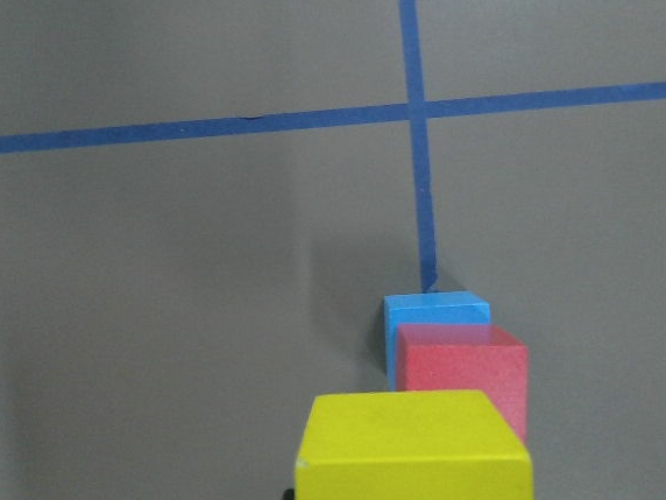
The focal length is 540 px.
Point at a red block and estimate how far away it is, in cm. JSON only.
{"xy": [440, 357], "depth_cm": 22.5}
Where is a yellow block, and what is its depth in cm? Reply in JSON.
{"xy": [406, 444], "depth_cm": 13.0}
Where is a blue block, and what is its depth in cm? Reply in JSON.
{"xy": [434, 307], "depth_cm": 26.9}
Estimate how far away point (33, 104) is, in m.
0.310
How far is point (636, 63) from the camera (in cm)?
31.9
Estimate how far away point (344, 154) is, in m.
0.315
